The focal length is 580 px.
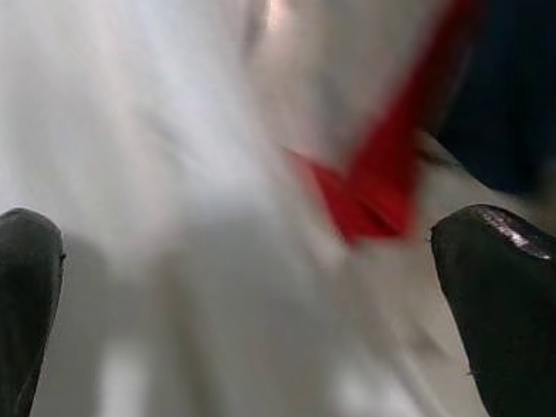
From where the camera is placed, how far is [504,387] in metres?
0.087

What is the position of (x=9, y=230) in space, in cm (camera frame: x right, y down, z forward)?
(-4.0, 0.3, 8.1)

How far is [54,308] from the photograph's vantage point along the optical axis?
0.334 ft

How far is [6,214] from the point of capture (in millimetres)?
90

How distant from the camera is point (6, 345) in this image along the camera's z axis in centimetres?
7.4

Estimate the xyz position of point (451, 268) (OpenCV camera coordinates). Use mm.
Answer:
(28, 10, 99)

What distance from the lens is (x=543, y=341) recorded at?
0.077 m

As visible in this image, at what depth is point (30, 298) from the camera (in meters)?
0.082

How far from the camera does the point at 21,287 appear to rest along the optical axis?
7.8 centimetres

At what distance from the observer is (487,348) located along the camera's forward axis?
0.091 metres

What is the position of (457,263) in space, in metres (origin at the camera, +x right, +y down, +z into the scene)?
(0.029, 0.009, 0.098)

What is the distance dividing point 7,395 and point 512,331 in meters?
0.069

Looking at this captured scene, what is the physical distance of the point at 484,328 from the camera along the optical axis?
0.091 m
